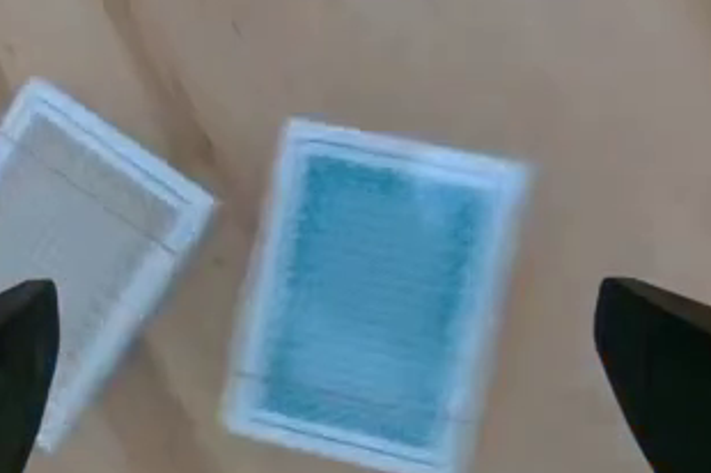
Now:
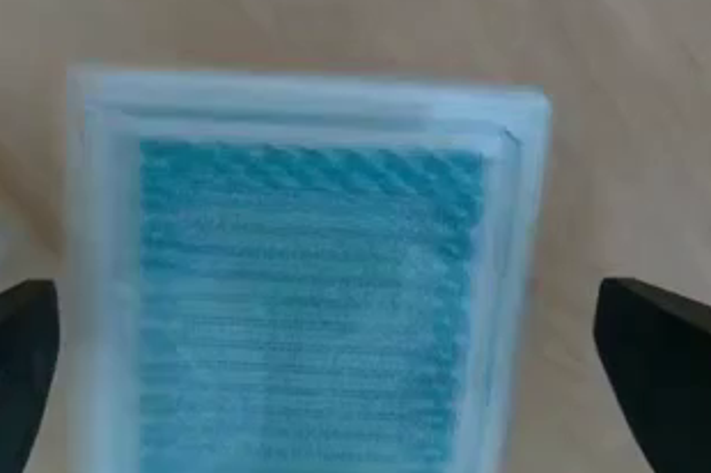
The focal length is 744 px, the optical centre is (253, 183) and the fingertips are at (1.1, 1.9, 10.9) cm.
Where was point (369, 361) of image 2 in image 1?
[411, 298]
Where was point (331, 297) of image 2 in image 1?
[395, 256]
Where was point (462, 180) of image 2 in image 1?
[479, 201]
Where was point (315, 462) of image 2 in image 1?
[372, 356]
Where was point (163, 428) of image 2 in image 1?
[290, 321]
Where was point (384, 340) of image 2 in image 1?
[421, 287]
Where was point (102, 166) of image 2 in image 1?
[288, 169]
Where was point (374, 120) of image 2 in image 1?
[436, 165]
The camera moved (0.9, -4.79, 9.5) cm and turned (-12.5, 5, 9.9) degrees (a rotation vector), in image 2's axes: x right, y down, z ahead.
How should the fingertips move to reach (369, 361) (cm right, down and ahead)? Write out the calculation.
Same point in image 1: (411, 298)
Lens distortion: small
Without the rotation = (411, 298) rotated by (12.5, -5, -9.9) degrees = (347, 112)
Shift in y = 112 - 361 = -249 px
Pixels from centre = 112 - 183 = -71 px
Depth = (focal length * move down - pixels from centre * move ahead) / shift = (744 * (-4.79) - (-71) * 9.5) / (-249) = (-3563.76 - (-674.5)) / (-249) = -2889.26 / (-249) = 11.6 cm
Right of the camera = (x - centre x) * depth / focal length = (369 - 253) * 11.6 / 744 = 1.8 cm
Down from the camera = (y - centre y) * depth / focal length = (361 - 183) * 11.6 / 744 = 2.8 cm
From the fingertips = (right, down, depth) - fingertips = (1.8, 2.8, 11.6) - (1.1, 1.9, 10.9) = (0.7, 0.9, 0.7) cm
Would closing now pinch that exact spot? maybe
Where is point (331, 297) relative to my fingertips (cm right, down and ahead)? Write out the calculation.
Same point in image 1: (395, 256)
Lens distortion: small
Without the rotation = (395, 256) rotated by (12.5, -5, -9.9) degrees = (326, 74)
Shift in y = 74 - 297 = -223 px
Pixels from centre = 74 - 183 = -109 px
Depth = (focal length * move down - pixels from centre * move ahead) / shift = (744 * (-4.79) - (-109) * 9.5) / (-223) = (-3563.76 - (-1035.5)) / (-223) = -2528.26 / (-223) = 11.3 cm
Right of the camera = (x - centre x) * depth / focal length = (331 - 253) * 11.3 / 744 = 1.2 cm
Down from the camera = (y - centre y) * depth / focal length = (297 - 183) * 11.3 / 744 = 1.7 cm
From the fingertips = (right, down, depth) - fingertips = (1.2, 1.7, 11.3) - (1.1, 1.9, 10.9) = (0.1, -0.2, 0.4) cm
Would closing now pinch that exact spot? yes
